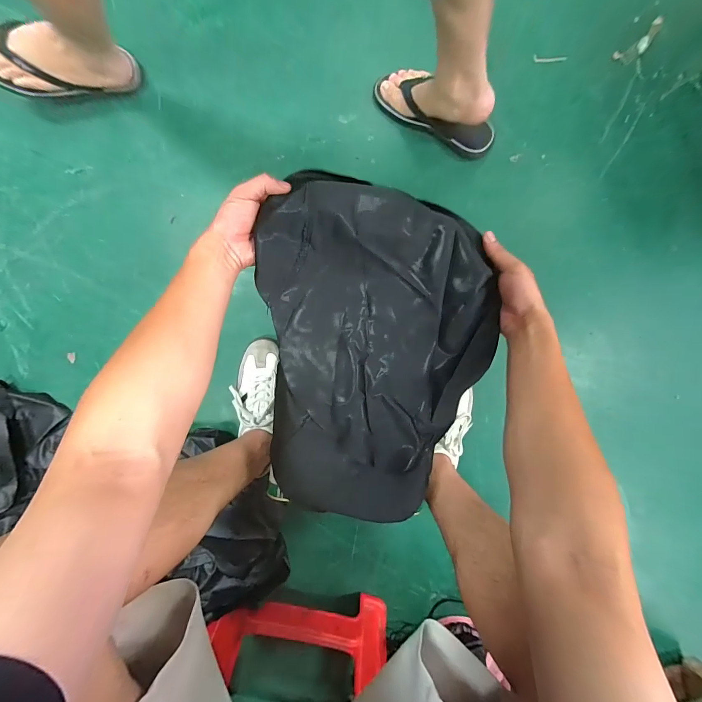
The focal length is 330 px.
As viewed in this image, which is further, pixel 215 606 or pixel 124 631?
pixel 215 606

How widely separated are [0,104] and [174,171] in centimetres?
35.2

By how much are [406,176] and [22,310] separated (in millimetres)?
840

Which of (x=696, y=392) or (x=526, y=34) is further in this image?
(x=696, y=392)

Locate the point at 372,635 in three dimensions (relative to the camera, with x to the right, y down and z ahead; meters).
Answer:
(0.041, 0.547, 0.642)

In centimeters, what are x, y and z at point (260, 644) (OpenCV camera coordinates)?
(-19.5, 63.2, 72.3)

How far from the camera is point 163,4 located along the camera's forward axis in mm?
658

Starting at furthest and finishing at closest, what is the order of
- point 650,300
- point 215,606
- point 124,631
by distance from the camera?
point 650,300 > point 215,606 > point 124,631

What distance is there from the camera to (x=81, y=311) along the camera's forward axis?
68.8 cm

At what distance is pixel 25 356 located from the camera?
2.258ft

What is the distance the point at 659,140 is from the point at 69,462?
112.1 centimetres

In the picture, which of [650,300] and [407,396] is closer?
[407,396]

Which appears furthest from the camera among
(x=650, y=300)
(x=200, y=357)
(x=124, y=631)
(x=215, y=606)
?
(x=650, y=300)

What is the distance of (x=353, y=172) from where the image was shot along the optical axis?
0.708 metres

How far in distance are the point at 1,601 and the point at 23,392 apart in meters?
0.709

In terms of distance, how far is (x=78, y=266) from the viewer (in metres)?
0.691

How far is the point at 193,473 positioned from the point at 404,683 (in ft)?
1.174

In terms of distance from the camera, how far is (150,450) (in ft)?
0.928

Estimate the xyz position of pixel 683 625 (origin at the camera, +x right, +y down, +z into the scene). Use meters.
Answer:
(0.804, 0.664, 0.792)

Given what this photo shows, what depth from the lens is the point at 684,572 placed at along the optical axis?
786 millimetres

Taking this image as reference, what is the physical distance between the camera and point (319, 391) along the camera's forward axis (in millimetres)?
471

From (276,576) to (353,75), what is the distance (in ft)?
3.393

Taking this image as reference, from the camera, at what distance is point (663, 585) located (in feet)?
2.671
